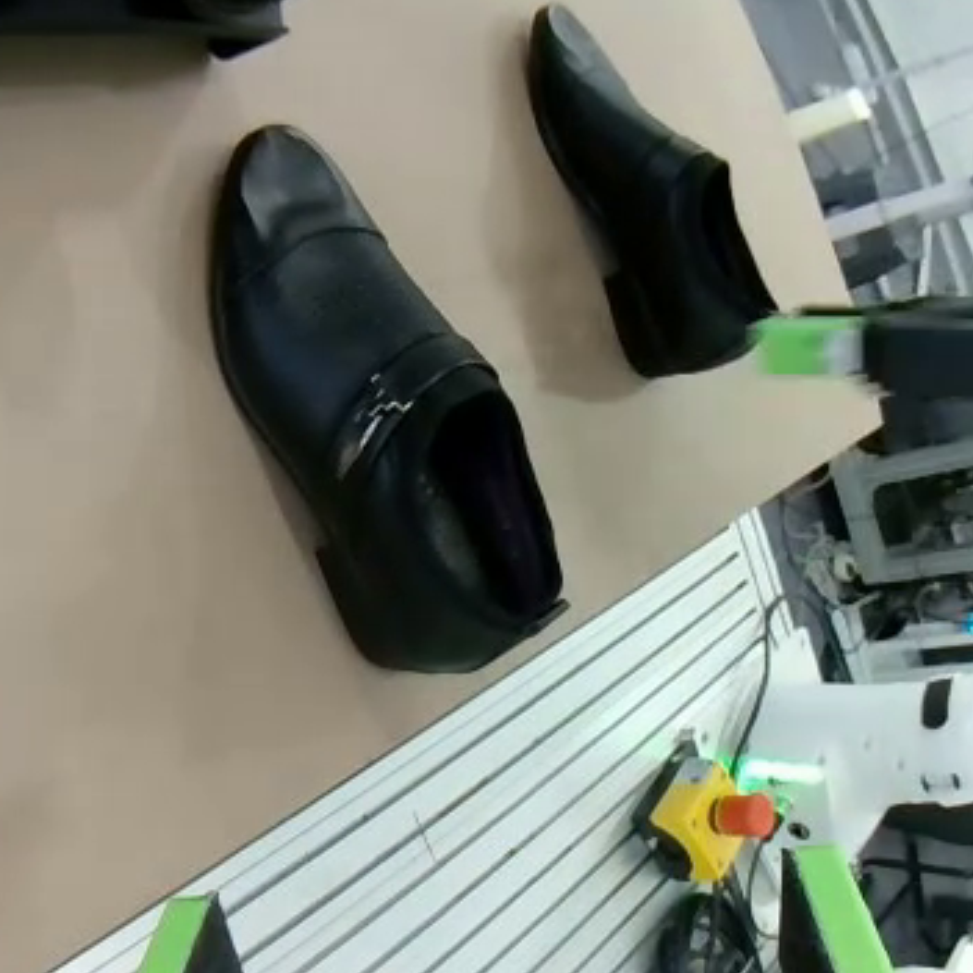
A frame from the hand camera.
Width of the black shoe at <370, 400> greater than 20 cm? Answer: no
Looking at this photo, what's the depth of the black shoe at <370, 400>? I need it in centimetres. Answer: 41.5 cm
